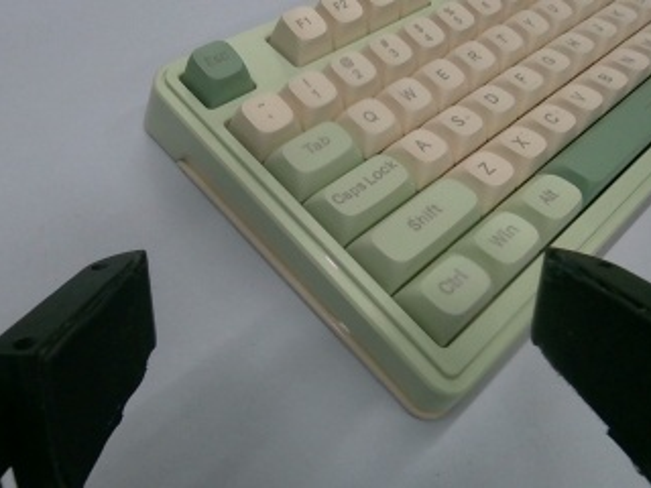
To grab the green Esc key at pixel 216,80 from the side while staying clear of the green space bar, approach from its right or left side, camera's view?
Left
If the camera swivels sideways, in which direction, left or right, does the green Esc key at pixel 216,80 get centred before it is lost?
Left
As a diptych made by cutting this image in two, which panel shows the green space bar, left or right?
Right
